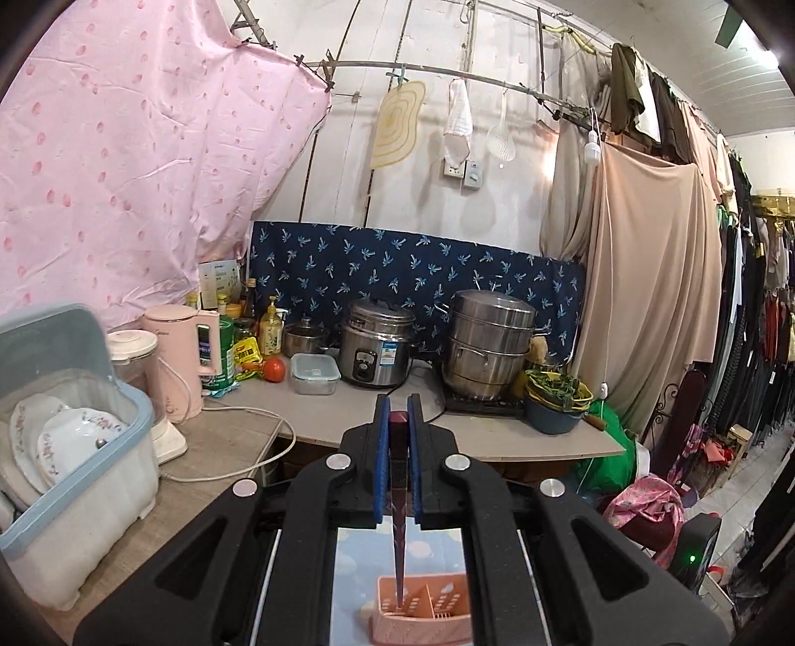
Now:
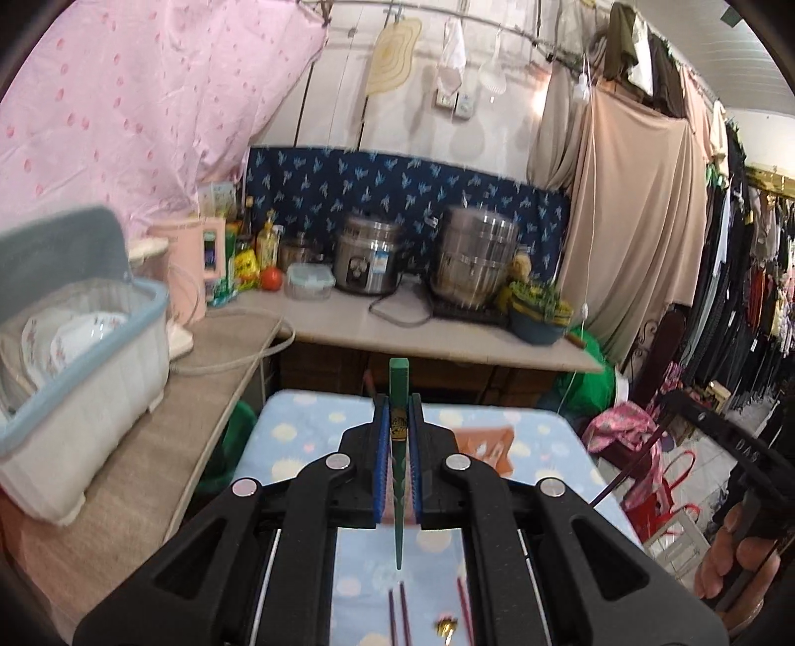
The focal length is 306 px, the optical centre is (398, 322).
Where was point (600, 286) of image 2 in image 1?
[619, 357]
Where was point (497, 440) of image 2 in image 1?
hidden
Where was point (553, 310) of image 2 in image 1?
[571, 398]
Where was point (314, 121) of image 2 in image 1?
[320, 194]
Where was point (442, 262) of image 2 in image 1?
[454, 353]
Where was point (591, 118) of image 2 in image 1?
[602, 177]
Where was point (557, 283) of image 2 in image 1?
[575, 359]
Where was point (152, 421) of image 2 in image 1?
[144, 529]
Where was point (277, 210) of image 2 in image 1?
[282, 290]
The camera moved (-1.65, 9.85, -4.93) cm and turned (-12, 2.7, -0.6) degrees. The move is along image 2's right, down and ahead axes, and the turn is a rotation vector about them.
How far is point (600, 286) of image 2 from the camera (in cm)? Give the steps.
Same point in image 1: (619, 357)
Lens distortion: too large to triangulate
Depth ≈ 122.8 cm
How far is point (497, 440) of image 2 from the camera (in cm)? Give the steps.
Same point in image 1: hidden, so can't triangulate
Depth ≈ 39.9 cm
